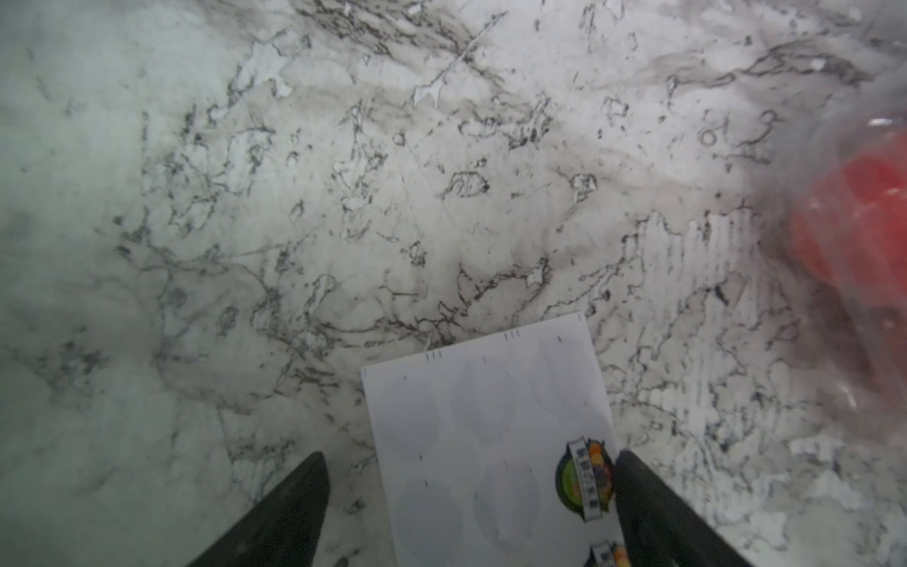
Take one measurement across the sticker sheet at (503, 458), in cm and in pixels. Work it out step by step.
True size: about 6.8 cm
Endpoints: (383, 482), (613, 437)
Size in pixels = sqrt((613 - 383)^2 + (482 - 437)^2) = 234 px
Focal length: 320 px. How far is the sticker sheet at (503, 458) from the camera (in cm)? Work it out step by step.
Distance from the camera = focal length * true size / size in pixels = 320 * 6.8 / 234 = 9.3 cm
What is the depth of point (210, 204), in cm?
10.0
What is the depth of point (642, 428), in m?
0.092
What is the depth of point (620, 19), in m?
0.104
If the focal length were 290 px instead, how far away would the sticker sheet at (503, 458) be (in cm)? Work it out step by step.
Distance from the camera = focal length * true size / size in pixels = 290 * 6.8 / 234 = 8.4 cm
